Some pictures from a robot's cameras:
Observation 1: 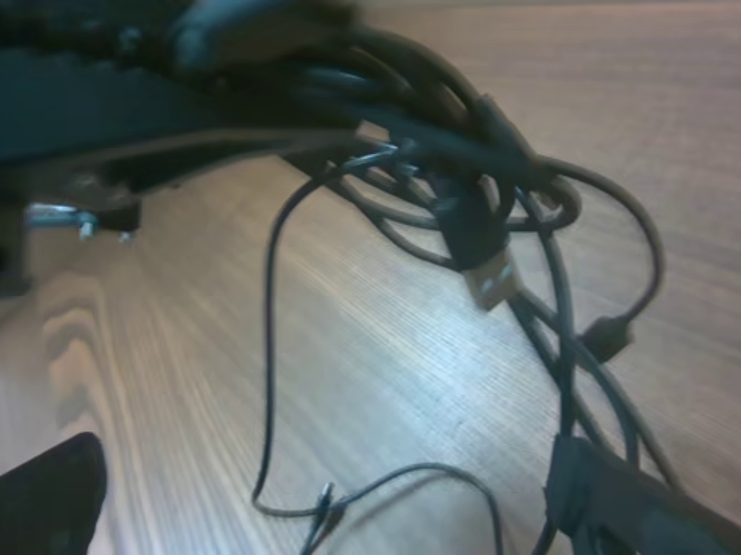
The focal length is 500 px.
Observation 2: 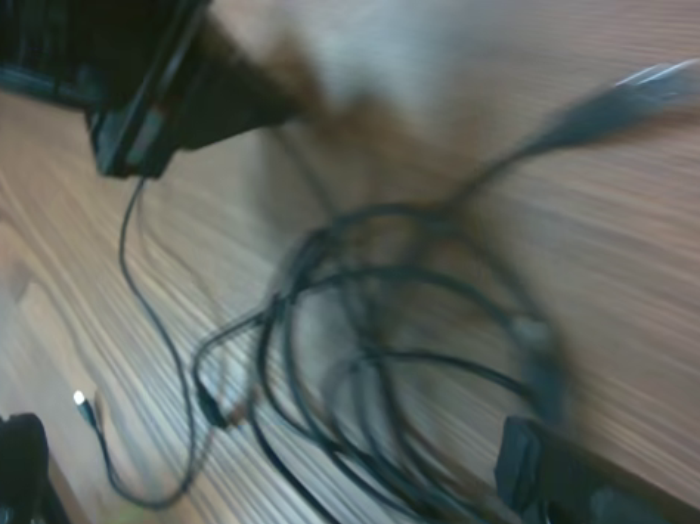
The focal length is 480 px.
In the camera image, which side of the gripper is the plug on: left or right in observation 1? right
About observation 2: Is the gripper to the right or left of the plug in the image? left
